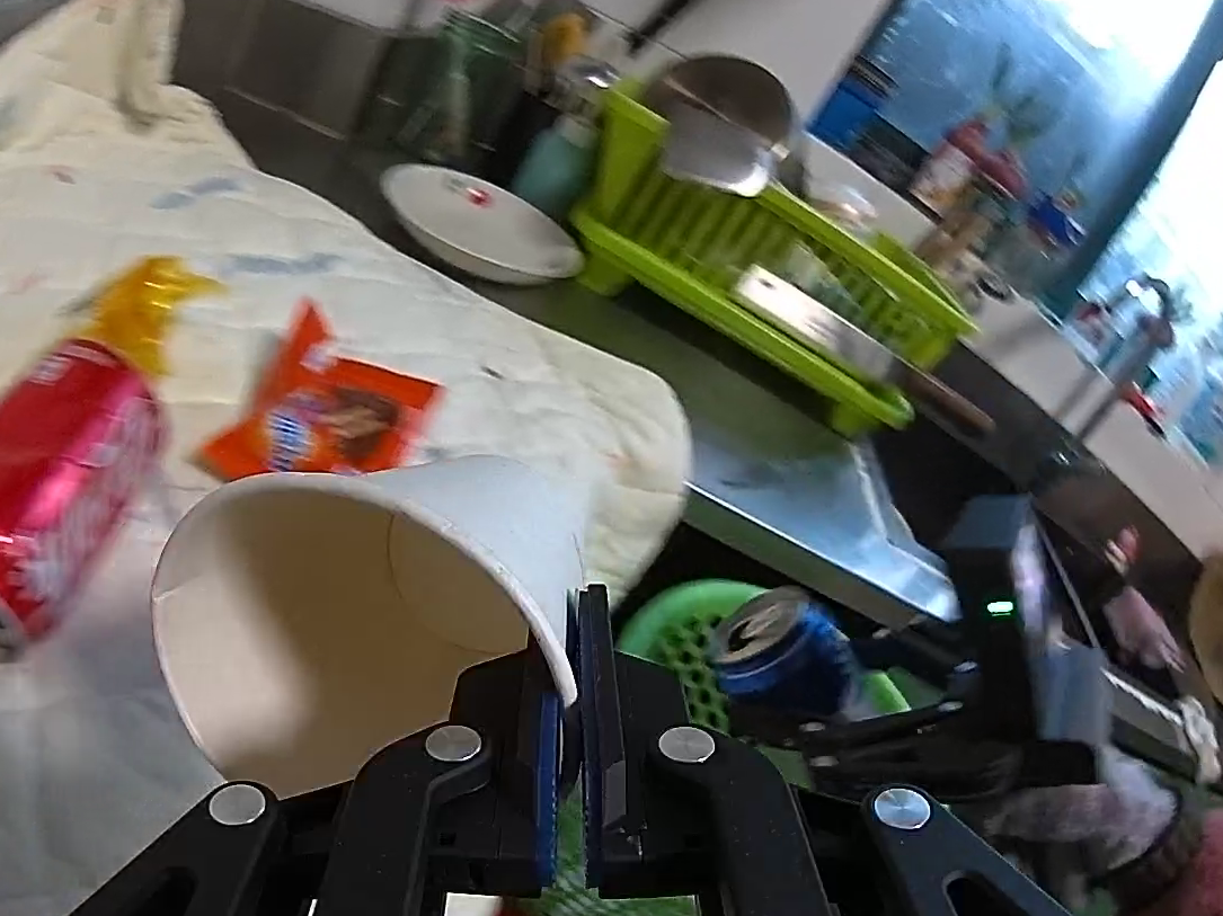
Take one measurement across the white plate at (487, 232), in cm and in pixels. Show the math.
Real span ≈ 18.6 cm
Edges: (381, 184), (578, 272)
Apparent span = sqrt((578 - 381)^2 + (272 - 184)^2) = 216 px
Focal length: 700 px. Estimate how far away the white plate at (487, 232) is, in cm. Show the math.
Distance = focal length * real span / apparent span = 700 * 18.6 / 216 = 60.3 cm
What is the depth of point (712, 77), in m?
0.585
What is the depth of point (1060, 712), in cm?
21.1
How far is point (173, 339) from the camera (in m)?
0.322
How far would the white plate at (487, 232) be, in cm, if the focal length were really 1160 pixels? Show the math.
Distance = focal length * real span / apparent span = 1160 * 18.6 / 216 = 99.9 cm
